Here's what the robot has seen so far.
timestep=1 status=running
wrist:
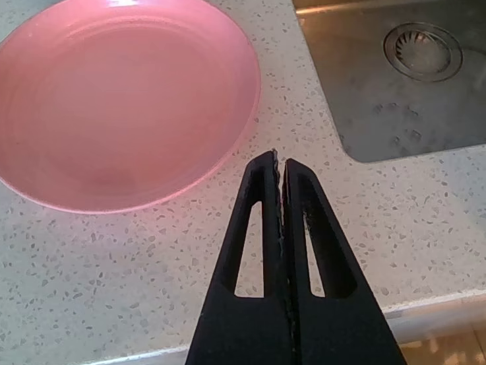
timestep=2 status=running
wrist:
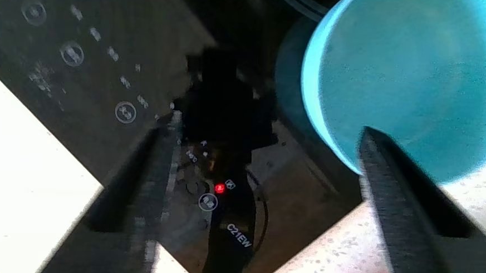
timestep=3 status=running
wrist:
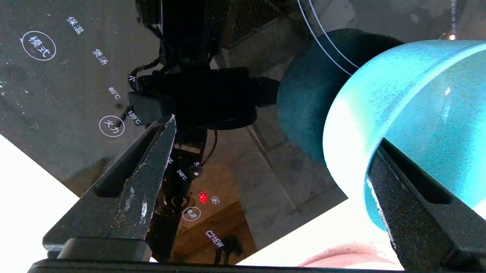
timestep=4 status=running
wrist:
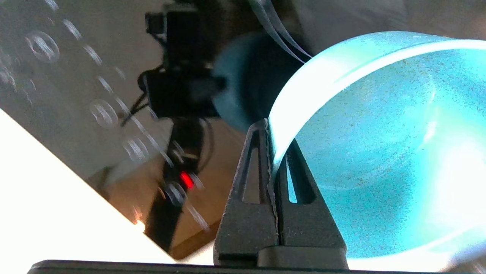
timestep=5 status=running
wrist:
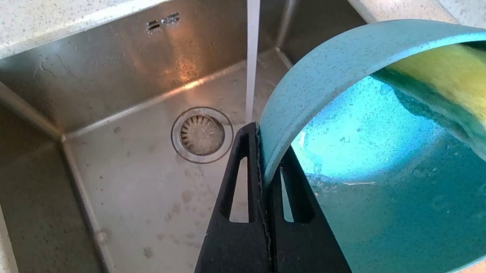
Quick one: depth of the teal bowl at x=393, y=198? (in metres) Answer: The depth is 0.159 metres.
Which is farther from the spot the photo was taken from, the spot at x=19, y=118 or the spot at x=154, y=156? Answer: The farther one is the spot at x=154, y=156.
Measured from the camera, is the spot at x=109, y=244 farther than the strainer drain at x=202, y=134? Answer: No
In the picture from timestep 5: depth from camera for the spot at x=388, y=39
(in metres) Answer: The camera is 0.091 metres from the spot at x=388, y=39.
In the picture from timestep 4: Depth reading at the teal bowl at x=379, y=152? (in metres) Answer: Around 0.161 metres.
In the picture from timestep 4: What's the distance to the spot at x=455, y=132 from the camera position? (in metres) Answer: I'd estimate 0.137 metres.
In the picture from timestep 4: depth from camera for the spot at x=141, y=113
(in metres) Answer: That's 0.163 metres.
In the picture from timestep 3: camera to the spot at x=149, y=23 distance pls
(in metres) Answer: Looks like 0.114 metres.
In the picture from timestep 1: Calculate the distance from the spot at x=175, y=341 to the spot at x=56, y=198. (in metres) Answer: My estimate is 0.118 metres.
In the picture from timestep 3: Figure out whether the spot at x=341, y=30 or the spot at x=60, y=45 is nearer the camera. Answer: The spot at x=60, y=45 is the nearer one.
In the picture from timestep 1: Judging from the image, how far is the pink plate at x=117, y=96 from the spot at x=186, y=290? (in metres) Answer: approx 0.167 metres
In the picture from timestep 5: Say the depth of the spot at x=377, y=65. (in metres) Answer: The depth is 0.081 metres.
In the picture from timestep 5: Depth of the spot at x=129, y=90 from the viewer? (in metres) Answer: 0.508 metres from the camera.
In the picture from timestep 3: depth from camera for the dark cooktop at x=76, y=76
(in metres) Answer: Roughly 0.114 metres.
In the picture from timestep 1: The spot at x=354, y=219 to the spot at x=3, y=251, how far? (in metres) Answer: Around 0.236 metres, point to point.
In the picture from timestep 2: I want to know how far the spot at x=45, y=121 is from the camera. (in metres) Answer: 0.214 metres from the camera.
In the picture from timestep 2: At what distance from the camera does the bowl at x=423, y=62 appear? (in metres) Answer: About 0.218 metres from the camera.
